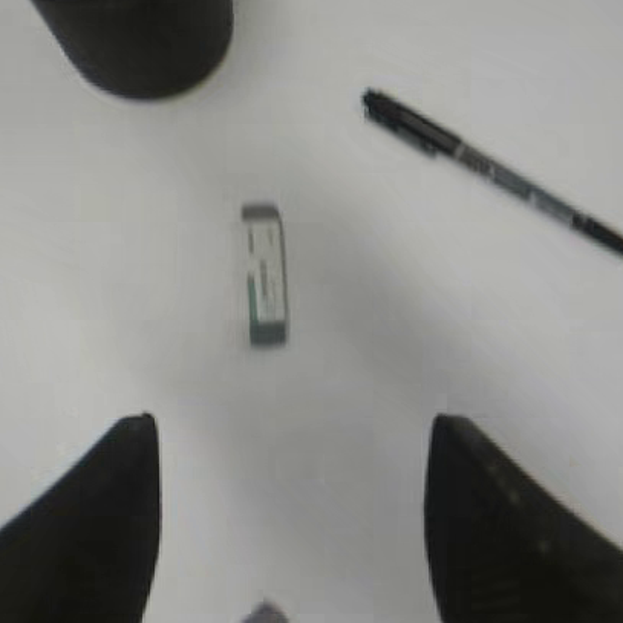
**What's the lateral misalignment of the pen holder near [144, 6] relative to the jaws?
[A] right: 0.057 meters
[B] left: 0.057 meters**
[B]

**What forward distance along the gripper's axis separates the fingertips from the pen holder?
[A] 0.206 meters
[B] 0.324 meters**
[A]

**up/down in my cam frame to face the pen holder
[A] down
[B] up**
[B]

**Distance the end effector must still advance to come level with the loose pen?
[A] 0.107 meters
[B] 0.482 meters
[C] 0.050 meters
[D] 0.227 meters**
[D]

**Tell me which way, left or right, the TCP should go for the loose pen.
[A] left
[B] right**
[B]

